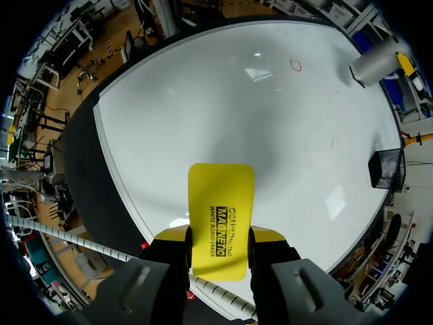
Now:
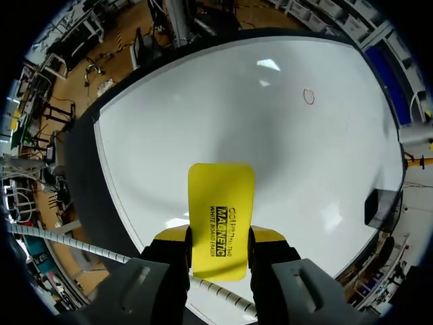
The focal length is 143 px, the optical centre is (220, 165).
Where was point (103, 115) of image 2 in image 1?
[103, 98]
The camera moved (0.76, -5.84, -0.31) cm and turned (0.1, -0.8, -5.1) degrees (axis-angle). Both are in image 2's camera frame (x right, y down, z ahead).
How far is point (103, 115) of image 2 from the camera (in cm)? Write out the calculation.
Match in image 1: (103, 98)
Lens distortion: too large to triangulate
Depth by eye: about 19.3 cm
